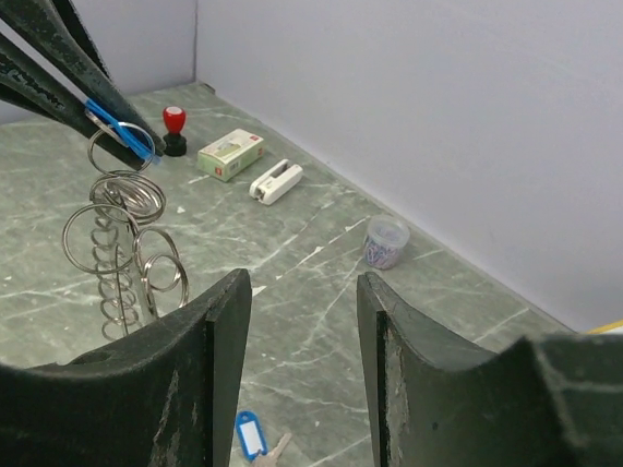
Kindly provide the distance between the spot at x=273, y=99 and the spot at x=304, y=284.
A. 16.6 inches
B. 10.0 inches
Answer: A.
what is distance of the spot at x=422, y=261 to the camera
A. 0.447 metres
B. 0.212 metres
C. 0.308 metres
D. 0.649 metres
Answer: D.
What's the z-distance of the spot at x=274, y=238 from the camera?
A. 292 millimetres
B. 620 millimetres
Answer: B.
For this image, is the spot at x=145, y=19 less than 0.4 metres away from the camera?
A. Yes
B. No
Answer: B.
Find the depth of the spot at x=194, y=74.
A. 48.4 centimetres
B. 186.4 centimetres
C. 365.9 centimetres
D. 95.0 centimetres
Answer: D.
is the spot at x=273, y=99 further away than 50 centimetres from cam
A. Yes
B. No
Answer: A.
